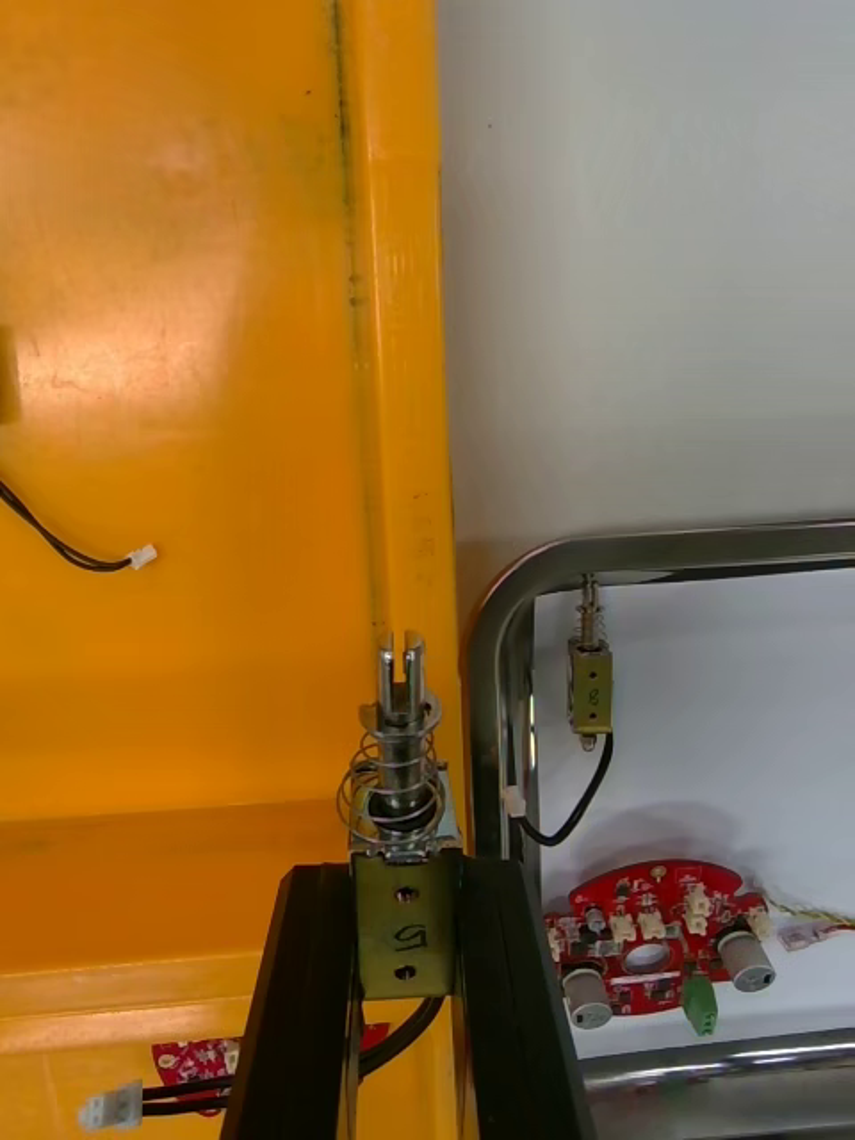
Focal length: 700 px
Relative to the camera, the circuit board located at [642, 936] sits at a depth of 0.267 m.
A gripper closing on the green connector located at [699, 1000] needs an opening of about 0.013 m.
Taking its longest dimension, the green connector located at [699, 1000] measures about 0.023 m.
